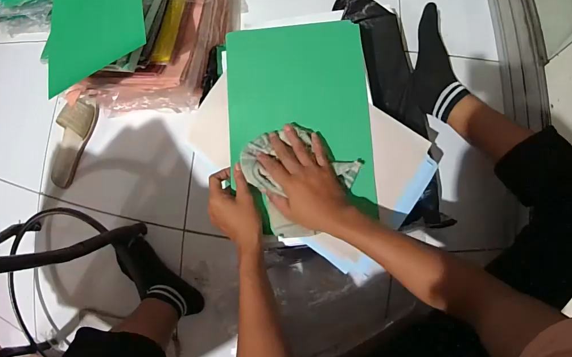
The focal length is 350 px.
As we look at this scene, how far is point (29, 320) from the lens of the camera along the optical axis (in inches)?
24.93

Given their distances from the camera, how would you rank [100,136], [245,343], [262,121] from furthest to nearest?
[100,136], [262,121], [245,343]

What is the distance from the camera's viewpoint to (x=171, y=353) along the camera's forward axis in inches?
24.66

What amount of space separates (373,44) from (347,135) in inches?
8.36

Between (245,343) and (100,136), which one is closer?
(245,343)

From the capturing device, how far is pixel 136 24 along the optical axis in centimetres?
45.5

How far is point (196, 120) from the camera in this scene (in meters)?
0.573

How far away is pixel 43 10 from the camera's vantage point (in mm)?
640

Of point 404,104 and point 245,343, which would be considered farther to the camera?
point 404,104

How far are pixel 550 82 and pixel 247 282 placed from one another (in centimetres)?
59.9

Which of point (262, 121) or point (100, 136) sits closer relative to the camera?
point (262, 121)

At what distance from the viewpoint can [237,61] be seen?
0.550 metres

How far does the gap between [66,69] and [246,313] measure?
46.1cm

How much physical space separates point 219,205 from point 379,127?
0.264 metres

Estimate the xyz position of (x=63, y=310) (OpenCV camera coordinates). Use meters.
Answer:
(-0.518, 0.348, 0.674)

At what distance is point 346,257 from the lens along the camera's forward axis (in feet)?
1.648

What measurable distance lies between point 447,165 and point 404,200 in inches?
7.11

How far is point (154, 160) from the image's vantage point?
678 mm

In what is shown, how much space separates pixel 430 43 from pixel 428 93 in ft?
0.337

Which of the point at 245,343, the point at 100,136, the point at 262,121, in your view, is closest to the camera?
the point at 245,343

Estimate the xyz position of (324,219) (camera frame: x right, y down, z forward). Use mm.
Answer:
(49, 55, 457)

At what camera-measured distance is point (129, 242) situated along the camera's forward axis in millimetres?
613

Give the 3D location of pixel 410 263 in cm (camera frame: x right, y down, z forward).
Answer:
(14.9, 10.9, 40.2)
